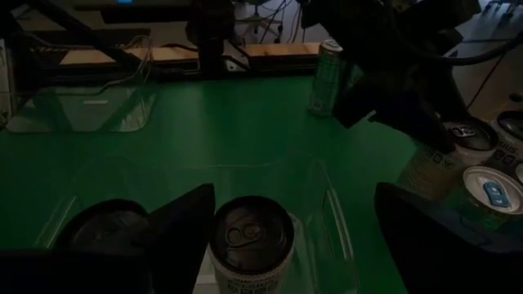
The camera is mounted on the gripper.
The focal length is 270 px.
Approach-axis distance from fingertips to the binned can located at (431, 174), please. In the pointing direction, the distance still to close between the jaws and the binned can located at (431, 174) is 0.155 m.
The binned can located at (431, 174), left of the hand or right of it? Horizontally, the binned can located at (431, 174) is offset from the gripper to the right.
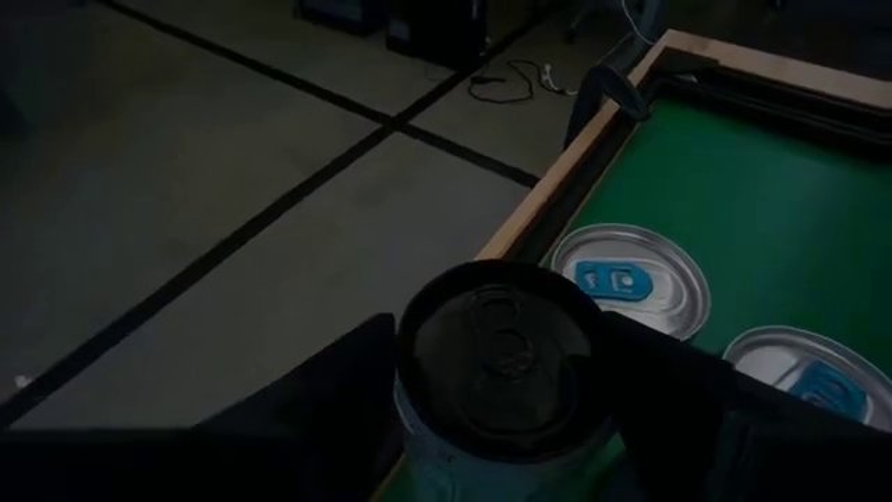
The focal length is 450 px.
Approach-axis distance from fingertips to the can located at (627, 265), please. In the pointing direction, the distance still to close between the jaws and the can located at (627, 265) is 0.048 m.
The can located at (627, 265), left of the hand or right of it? Horizontally, the can located at (627, 265) is offset from the gripper to the right.
